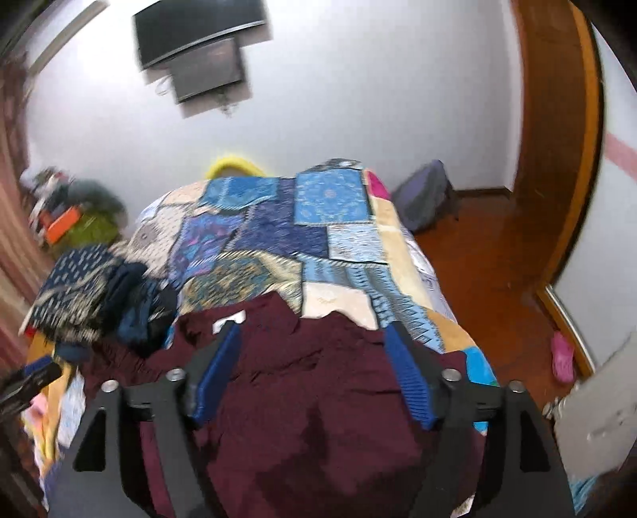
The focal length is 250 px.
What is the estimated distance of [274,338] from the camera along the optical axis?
26.6 centimetres

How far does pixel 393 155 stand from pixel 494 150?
88.1 centimetres

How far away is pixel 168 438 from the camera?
1.73 inches

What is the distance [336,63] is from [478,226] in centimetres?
127.0

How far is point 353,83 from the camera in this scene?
3.487 ft

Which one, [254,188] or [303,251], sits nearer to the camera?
[303,251]

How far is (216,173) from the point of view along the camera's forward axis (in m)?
1.328

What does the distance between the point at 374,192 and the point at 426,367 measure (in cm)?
66.5

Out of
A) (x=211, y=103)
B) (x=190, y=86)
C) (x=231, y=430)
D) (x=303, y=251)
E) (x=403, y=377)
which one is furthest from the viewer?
(x=211, y=103)

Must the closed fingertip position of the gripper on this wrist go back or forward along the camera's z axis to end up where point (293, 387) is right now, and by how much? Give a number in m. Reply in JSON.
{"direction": "forward", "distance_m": 0.097}

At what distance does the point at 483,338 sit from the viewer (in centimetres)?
76.6

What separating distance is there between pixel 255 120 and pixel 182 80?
0.488 meters

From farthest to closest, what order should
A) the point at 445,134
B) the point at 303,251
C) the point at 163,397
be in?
the point at 445,134 > the point at 303,251 > the point at 163,397

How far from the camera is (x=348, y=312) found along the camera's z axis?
0.297 metres

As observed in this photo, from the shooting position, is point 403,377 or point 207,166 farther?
point 207,166

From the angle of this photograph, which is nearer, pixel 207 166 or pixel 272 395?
pixel 272 395

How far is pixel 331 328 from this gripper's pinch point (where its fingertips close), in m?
0.144

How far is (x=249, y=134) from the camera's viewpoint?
3.980 feet

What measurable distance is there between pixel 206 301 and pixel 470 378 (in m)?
0.386

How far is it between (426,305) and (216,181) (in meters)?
0.704

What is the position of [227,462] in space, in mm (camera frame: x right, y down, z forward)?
(-75, 177, 159)

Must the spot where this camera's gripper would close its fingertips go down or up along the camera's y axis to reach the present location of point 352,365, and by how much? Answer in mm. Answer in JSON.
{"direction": "down", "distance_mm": 66}

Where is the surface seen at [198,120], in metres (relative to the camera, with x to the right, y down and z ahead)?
(-0.629, -0.803, 1.108)

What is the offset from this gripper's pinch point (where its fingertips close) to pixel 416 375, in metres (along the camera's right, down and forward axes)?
(0.036, 0.002, -0.055)

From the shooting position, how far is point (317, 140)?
127.3 cm

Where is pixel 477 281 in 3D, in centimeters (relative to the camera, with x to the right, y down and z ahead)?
(79.4, 8.2, 98.4)

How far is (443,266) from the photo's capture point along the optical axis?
43.31 inches
